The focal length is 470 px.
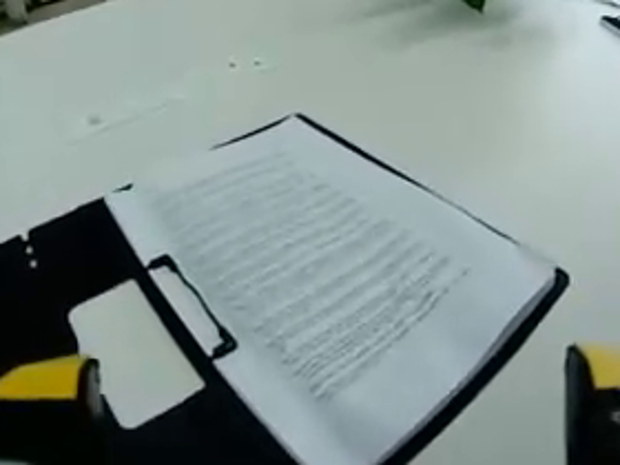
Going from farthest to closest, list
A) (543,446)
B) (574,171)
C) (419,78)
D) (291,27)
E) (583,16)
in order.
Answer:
1. (583,16)
2. (291,27)
3. (419,78)
4. (574,171)
5. (543,446)

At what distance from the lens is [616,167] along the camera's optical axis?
15.68 inches

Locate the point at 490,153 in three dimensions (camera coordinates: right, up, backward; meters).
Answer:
(0.175, 0.072, -0.425)

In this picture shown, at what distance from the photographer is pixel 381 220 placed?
1.142ft

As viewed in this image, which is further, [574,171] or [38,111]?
[38,111]

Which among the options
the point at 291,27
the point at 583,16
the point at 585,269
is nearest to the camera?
the point at 585,269

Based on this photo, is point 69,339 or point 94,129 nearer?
point 69,339

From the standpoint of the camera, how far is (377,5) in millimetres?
795

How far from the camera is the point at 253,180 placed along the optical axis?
387 mm

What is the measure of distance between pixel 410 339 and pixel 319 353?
5.4 cm

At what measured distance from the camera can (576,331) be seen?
271mm

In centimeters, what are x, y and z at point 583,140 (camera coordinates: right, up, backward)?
(29.7, 8.9, -43.7)

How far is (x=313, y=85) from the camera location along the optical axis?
21.13 inches

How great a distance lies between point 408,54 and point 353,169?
0.996ft

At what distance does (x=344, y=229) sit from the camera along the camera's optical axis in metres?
0.342

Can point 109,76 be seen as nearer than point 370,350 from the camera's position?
No

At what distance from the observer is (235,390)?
25.5 cm

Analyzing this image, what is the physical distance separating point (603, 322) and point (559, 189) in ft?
0.494

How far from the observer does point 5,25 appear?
10.593 ft

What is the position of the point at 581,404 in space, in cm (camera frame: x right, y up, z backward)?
(5.3, -3.7, -7.8)

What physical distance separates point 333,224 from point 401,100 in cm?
23.1

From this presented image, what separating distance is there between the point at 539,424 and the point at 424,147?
28.5 centimetres

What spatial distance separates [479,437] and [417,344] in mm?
68
